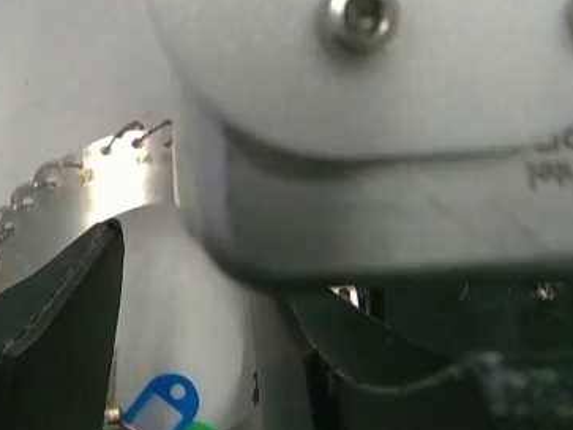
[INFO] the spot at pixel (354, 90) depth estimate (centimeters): 5
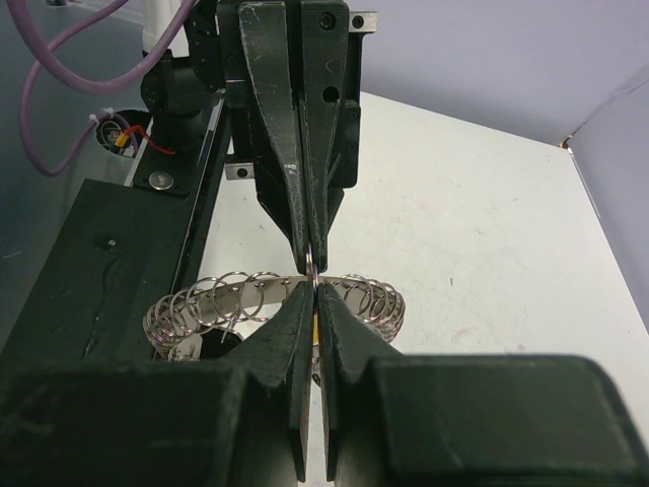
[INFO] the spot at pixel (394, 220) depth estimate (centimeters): 61
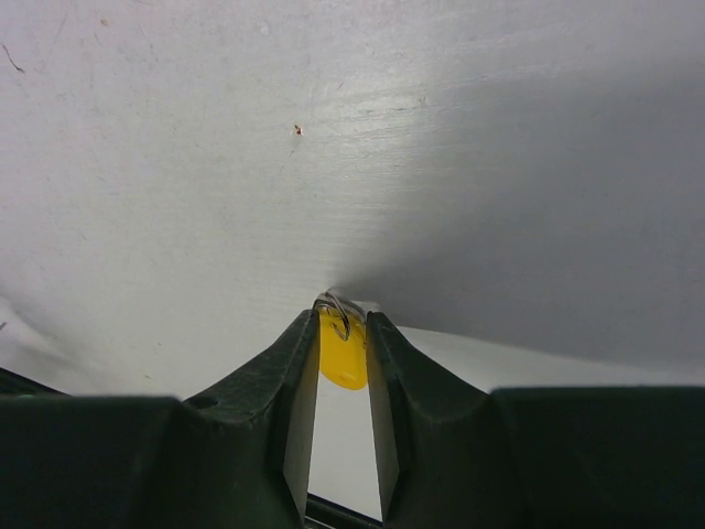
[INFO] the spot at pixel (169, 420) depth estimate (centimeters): 3
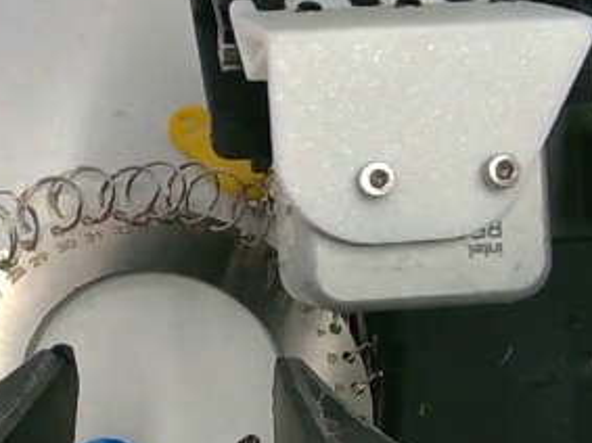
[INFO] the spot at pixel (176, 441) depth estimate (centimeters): 25
